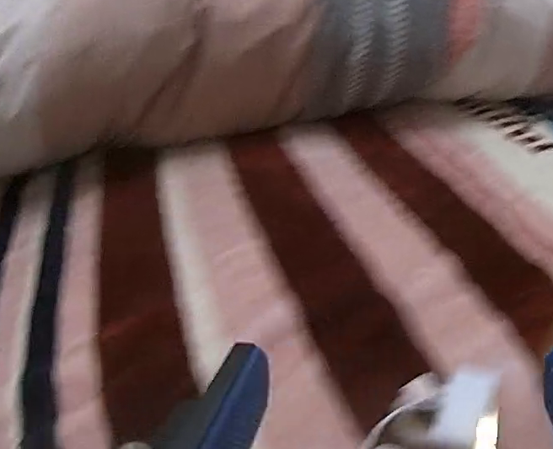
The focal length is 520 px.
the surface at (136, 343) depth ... 36.6 cm.
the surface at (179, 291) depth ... 41.0 cm.
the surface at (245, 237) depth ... 46.2 cm.
